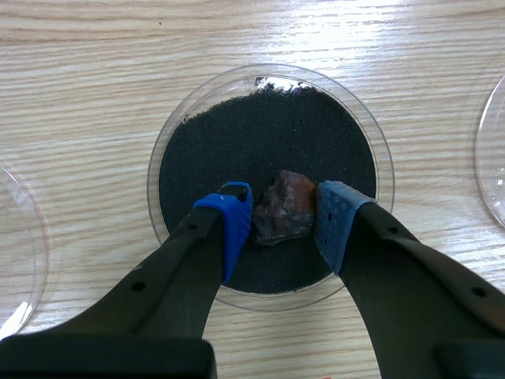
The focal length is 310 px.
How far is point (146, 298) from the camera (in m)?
0.072
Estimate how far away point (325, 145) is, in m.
0.123
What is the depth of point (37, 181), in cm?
12.1
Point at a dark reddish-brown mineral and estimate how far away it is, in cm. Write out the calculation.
Position in the image: (285, 212)
Edges: (282, 240), (285, 170)
Span in pixels = sqrt((285 - 282)**2 + (240 - 170)**2) = 70 px
True span ~ 3.0 cm
Distance = focal length * true span / span in pixels = 310 * 3.0 / 70 = 13.3 cm
